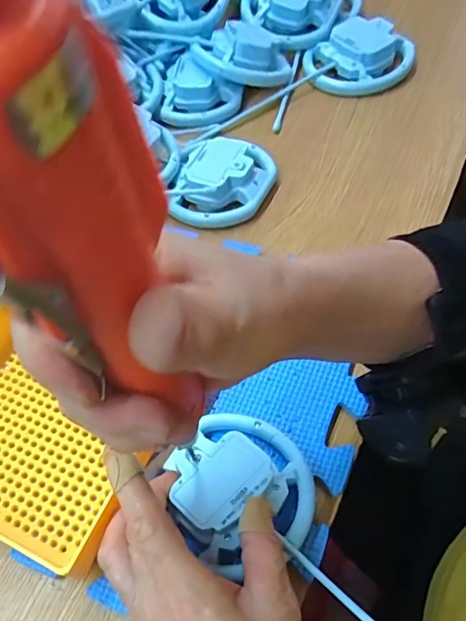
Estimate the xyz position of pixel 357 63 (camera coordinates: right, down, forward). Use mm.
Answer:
(115, -230, 569)

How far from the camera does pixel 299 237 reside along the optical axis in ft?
1.469

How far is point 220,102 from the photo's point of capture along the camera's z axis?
1.814 ft

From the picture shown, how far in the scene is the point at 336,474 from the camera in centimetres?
30.3

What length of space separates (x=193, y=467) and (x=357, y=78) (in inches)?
17.64

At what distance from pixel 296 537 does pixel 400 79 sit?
0.481 metres

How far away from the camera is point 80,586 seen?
263 mm

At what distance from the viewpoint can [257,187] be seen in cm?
46.1

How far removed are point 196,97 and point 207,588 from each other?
47.8cm

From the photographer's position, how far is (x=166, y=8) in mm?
563

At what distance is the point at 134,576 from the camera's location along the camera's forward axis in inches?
8.84

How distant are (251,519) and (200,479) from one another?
0.133ft

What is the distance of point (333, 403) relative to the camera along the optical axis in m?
0.334

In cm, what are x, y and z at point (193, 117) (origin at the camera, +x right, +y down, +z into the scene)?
(-4.6, -18.1, 54.1)

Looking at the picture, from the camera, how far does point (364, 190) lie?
18.86 inches

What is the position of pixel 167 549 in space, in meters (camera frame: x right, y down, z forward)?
(-0.031, 0.111, 0.206)
